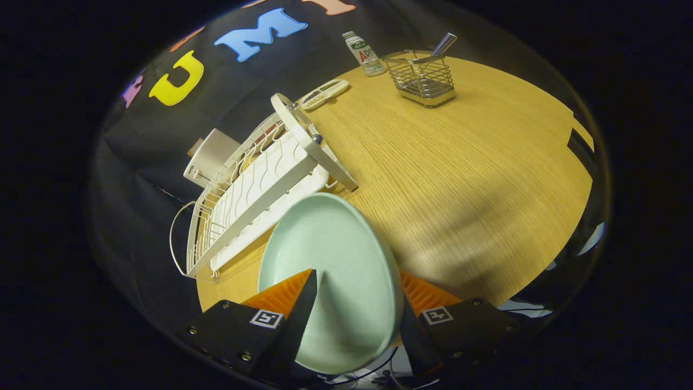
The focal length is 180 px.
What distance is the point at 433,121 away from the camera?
0.634 ft

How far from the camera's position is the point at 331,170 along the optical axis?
159 mm

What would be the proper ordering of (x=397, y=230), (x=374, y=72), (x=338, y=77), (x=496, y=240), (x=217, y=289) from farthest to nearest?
(x=338, y=77), (x=374, y=72), (x=217, y=289), (x=397, y=230), (x=496, y=240)

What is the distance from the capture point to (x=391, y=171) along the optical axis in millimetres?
193

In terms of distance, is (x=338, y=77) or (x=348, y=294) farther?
(x=338, y=77)

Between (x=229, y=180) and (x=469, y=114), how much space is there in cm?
56.2

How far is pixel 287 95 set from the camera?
0.59 meters

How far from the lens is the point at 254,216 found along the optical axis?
0.16 meters

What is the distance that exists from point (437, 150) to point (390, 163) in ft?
0.19

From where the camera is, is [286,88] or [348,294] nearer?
[348,294]

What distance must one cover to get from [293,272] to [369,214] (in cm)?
11.2

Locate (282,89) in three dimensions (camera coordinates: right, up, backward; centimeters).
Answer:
(-28.9, 54.6, -56.4)

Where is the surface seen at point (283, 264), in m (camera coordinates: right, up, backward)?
(-0.080, -0.086, -0.190)

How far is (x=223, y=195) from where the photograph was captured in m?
0.39

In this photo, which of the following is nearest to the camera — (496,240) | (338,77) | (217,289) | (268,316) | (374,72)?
(268,316)

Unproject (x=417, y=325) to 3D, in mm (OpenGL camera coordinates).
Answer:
(32, -67, -60)

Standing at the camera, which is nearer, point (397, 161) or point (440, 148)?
point (440, 148)

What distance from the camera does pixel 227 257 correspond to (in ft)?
0.80

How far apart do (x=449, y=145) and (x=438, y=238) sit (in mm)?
115

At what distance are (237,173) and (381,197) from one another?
1.482 ft

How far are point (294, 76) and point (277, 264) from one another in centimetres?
79.1

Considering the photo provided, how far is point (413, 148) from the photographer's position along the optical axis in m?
0.19

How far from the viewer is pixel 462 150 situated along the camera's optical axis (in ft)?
0.50
